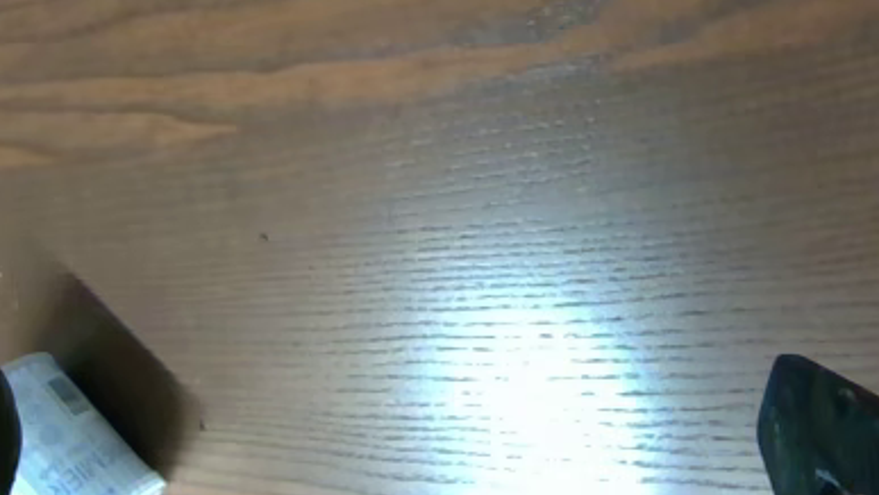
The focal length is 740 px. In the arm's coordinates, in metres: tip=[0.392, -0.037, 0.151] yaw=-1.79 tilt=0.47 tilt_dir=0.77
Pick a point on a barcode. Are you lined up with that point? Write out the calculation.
Barcode: pixel (60, 387)
Going straight down, the gripper lands at: (570, 187)
Error right in the picture ≈ -0.213 m
Error up in the picture ≈ -0.108 m
Picture right, in the arm's axes = (cos(yaw), sin(yaw)) = (cos(-1.79), sin(-1.79)) = (-0.217, -0.976)
Picture up, in the arm's axes = (-sin(yaw), cos(yaw)) = (0.976, -0.217)
Move = error right × picture right + error up × picture up = -0.213 × (-0.217, -0.976) + (-0.108) × (0.976, -0.217) = (-0.059, 0.231) m
Target = tip + move = (0.392, -0.037) + (-0.059, 0.231) = (0.333, 0.194) m
Length of the move = √((-0.059)² + 0.231²) = 0.238 m
Lined up (within 0.02 m)? 0.238 ≥ 0.02, so no
